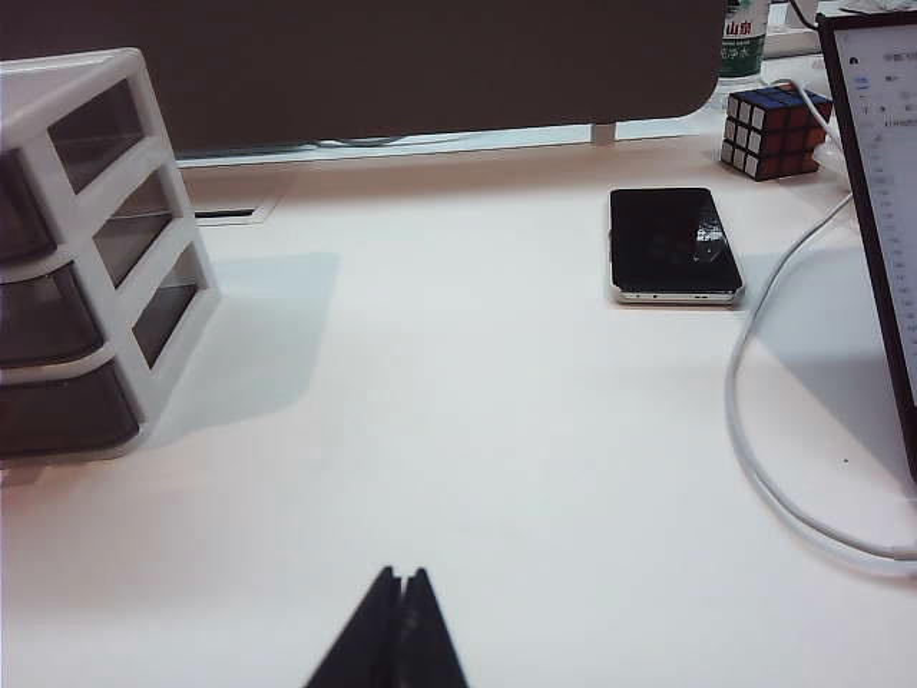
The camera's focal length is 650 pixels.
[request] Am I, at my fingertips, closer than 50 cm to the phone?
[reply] yep
